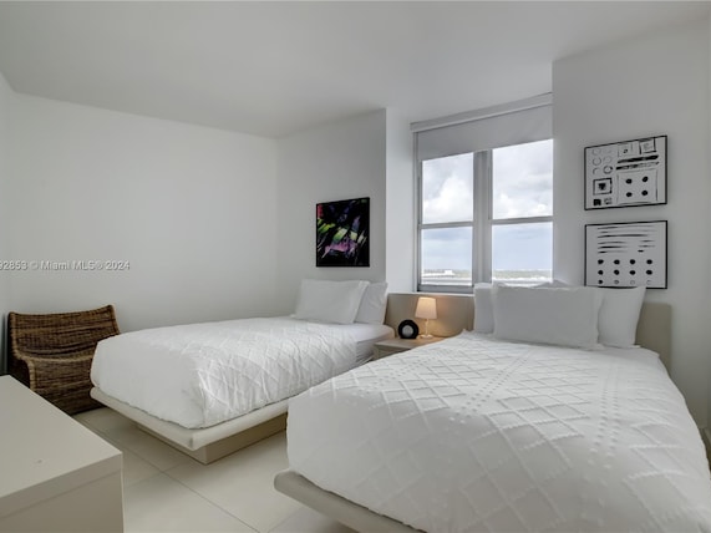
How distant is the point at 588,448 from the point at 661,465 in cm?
18

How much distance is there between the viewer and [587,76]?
280cm

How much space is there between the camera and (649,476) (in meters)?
0.98

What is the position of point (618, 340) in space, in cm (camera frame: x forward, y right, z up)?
(242, 167, -47)

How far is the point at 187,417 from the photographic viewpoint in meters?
2.09

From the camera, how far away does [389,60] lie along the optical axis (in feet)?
9.68

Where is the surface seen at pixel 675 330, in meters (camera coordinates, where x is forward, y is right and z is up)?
(2.49, 2.10, -0.42)

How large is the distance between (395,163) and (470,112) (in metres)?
0.87

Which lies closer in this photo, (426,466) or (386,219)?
(426,466)

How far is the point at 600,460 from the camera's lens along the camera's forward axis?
40.8 inches

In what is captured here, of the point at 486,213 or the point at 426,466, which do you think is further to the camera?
the point at 486,213

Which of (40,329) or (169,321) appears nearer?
(40,329)

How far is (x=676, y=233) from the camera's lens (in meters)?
2.50

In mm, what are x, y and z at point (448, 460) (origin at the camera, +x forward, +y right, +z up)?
(1227, 297, -612)

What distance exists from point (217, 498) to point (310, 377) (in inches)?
35.6

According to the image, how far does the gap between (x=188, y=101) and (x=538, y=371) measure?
3696mm

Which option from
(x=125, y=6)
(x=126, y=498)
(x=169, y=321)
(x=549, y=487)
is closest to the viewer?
(x=549, y=487)

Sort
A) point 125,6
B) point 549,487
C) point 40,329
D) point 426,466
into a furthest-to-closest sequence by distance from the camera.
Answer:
point 40,329, point 125,6, point 426,466, point 549,487

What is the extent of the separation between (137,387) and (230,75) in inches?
96.1

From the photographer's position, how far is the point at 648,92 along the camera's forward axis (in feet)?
8.50

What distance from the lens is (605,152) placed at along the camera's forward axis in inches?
107

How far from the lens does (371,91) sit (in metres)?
3.51

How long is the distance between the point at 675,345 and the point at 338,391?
2339mm
